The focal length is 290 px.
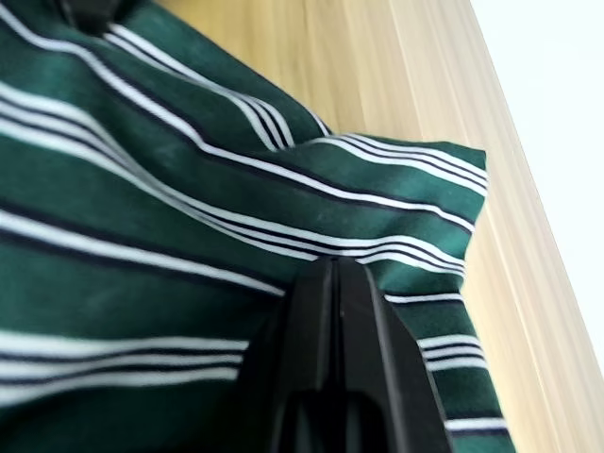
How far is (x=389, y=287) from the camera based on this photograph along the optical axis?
0.112m

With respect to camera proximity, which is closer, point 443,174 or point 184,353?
point 184,353

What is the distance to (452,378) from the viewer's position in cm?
9.9

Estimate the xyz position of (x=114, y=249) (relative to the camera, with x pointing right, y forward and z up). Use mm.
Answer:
(-55, 83, -2)

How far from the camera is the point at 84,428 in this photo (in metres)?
0.077

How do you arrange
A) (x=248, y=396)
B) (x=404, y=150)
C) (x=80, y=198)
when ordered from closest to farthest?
(x=248, y=396), (x=80, y=198), (x=404, y=150)

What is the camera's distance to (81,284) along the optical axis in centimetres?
7.9

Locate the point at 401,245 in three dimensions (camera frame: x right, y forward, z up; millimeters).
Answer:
(39, 116, -1)

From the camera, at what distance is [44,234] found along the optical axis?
0.077 meters

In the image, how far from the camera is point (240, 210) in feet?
0.304

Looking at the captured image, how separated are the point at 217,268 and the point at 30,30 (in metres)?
0.099

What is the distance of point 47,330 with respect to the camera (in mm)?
75

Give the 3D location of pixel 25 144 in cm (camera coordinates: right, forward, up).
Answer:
(-7.8, 7.9, 2.7)

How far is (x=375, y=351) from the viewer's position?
59 millimetres

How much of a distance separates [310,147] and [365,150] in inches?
1.00

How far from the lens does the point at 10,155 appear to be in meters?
0.077

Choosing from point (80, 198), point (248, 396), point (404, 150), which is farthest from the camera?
point (404, 150)

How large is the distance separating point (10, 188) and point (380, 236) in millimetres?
116

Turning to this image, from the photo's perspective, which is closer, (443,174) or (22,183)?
(22,183)

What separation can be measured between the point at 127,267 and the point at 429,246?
112mm

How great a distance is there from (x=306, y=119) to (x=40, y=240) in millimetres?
96
